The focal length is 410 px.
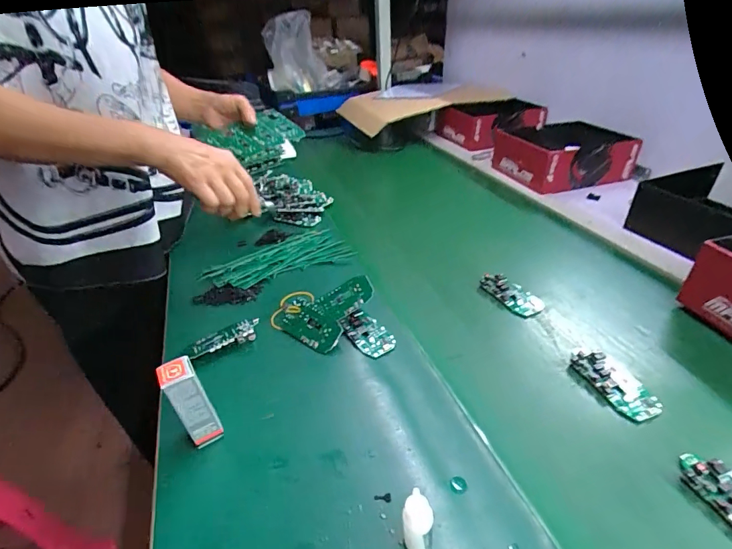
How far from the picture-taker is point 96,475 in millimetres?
1388

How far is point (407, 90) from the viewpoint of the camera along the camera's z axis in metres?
1.340

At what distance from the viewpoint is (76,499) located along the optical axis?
4.433 ft

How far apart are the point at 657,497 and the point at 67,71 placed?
0.815 metres

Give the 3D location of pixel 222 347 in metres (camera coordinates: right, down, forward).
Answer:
(-0.179, 0.091, 0.507)

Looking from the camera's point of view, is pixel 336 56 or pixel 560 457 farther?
pixel 336 56

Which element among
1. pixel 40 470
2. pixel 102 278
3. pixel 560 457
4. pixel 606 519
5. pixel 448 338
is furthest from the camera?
pixel 40 470

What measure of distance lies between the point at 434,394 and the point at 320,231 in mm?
417

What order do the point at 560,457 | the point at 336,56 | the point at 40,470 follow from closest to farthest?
the point at 560,457 → the point at 40,470 → the point at 336,56

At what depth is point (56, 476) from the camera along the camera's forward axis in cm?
136.0

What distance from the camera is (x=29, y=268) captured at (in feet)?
2.113

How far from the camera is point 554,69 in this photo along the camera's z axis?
1264mm

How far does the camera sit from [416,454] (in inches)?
15.01

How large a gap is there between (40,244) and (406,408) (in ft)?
1.939

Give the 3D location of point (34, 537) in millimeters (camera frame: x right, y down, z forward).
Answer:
(-650, 515, 796)

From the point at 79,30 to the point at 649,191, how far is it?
87.8 cm

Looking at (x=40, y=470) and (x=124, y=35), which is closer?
(x=124, y=35)

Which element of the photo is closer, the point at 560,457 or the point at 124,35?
the point at 560,457

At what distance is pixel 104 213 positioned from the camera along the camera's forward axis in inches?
24.13

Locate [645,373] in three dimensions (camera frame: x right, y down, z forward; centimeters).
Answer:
(31.1, 11.0, 45.4)

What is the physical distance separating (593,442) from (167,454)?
1.369 feet

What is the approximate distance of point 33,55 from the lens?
0.503 metres

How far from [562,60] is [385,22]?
610 millimetres
